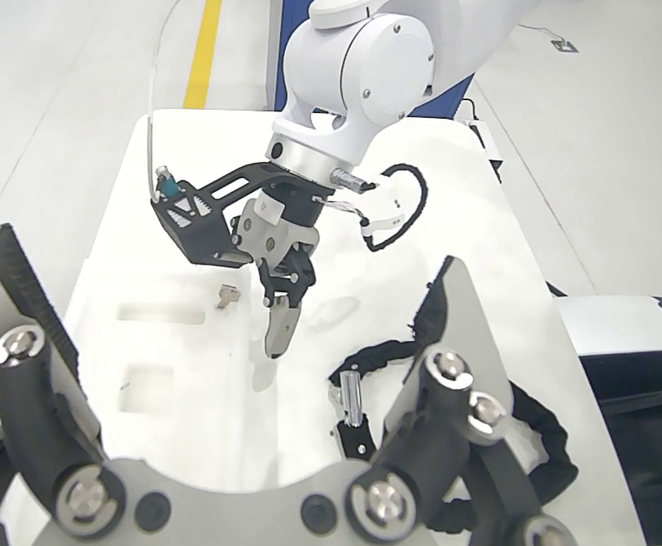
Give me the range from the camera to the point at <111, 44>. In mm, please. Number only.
1770

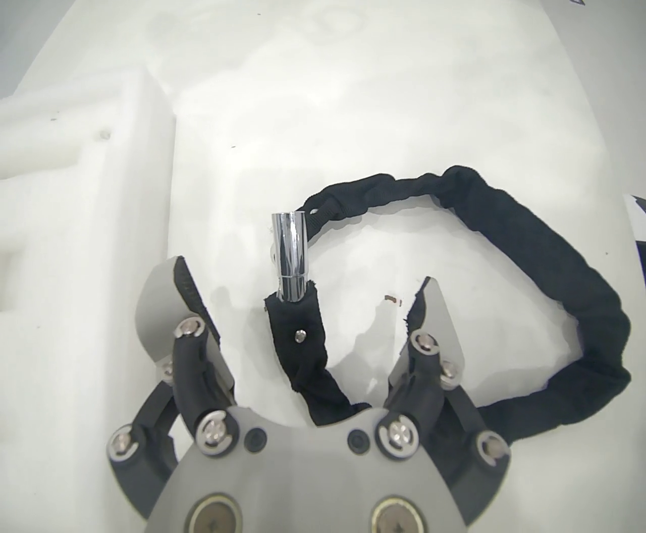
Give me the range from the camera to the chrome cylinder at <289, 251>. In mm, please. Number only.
126

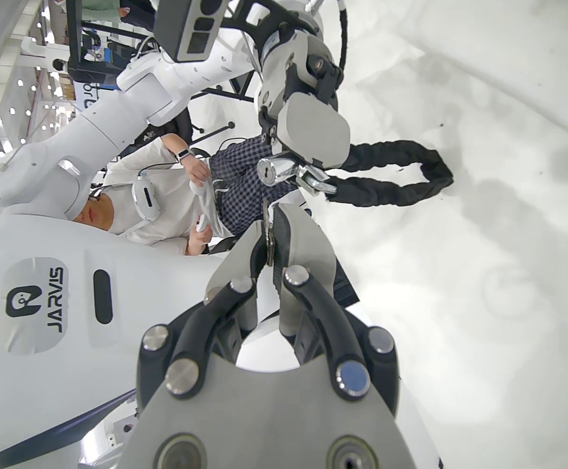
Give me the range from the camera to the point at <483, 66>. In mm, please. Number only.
243

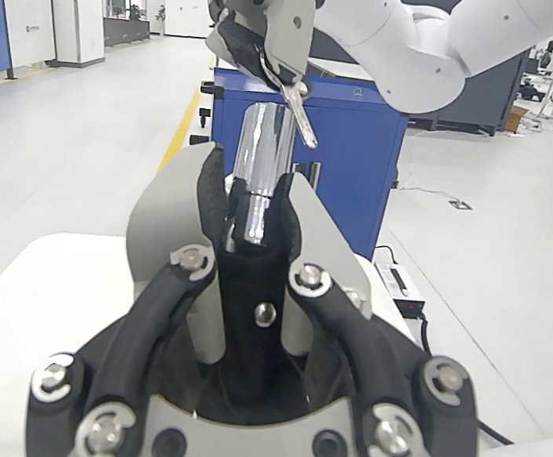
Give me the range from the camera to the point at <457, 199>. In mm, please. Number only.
2711

